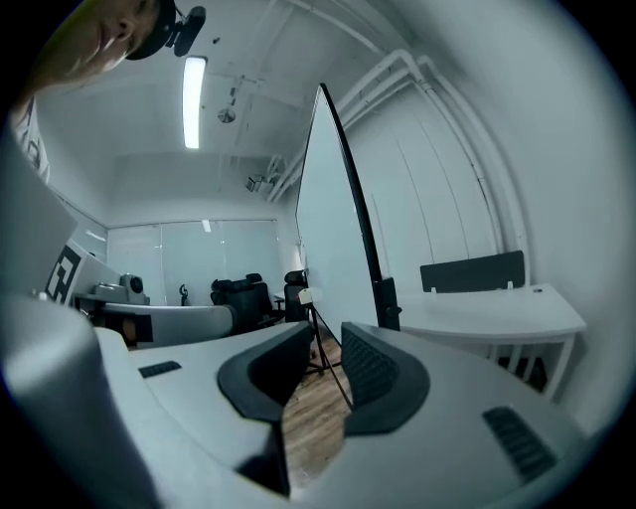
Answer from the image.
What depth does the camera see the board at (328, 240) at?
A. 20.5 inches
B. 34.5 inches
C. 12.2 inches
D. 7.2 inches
A
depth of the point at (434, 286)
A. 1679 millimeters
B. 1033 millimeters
B
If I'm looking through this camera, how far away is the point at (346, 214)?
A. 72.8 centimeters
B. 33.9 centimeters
B
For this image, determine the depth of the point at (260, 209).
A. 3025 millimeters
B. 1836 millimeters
A
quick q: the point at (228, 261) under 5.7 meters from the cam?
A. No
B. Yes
B
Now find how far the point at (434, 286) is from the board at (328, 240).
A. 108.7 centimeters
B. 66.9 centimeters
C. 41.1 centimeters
A
